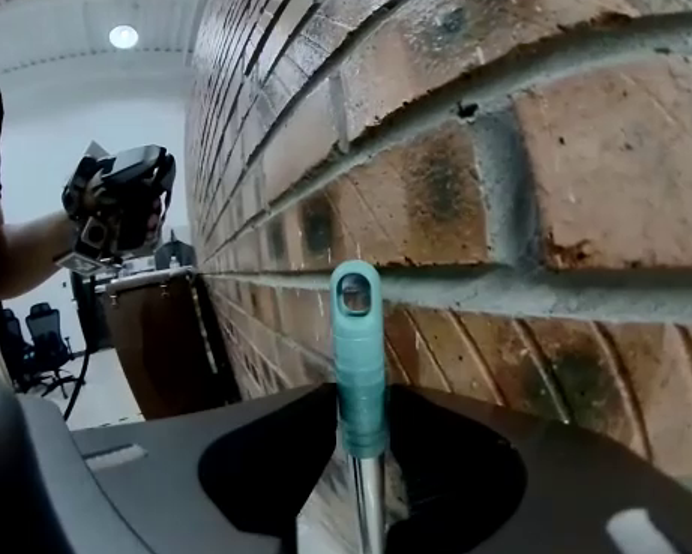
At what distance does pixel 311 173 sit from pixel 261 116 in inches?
4.43

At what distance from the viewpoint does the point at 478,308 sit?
0.066 m

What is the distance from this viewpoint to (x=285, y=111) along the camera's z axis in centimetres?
14.3

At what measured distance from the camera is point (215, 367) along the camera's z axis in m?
1.142

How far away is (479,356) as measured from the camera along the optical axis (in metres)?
0.067

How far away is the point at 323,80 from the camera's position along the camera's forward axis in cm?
10.5

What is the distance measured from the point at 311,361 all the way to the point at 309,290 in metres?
0.064

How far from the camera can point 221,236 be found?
0.439 m

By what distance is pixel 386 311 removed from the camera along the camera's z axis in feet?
0.331

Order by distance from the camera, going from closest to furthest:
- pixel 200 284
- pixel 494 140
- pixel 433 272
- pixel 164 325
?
pixel 494 140 < pixel 433 272 < pixel 164 325 < pixel 200 284

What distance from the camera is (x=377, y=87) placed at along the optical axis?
3.07 inches

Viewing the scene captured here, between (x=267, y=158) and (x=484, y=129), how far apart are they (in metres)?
0.177

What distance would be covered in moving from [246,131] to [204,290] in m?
1.256

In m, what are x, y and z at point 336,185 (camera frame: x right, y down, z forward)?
(-0.005, -0.047, 0.113)

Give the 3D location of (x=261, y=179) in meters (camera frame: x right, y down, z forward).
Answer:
(-0.079, -0.090, 0.197)

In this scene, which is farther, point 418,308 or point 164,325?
point 164,325

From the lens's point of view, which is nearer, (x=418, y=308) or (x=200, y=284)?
(x=418, y=308)

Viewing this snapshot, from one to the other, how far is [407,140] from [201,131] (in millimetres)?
835

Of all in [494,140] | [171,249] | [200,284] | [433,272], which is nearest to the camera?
[494,140]

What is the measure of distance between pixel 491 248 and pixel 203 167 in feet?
2.610

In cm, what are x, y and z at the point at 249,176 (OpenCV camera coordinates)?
(-10.5, -10.8, 22.7)

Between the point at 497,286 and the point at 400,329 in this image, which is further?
the point at 400,329

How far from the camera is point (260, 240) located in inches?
9.08
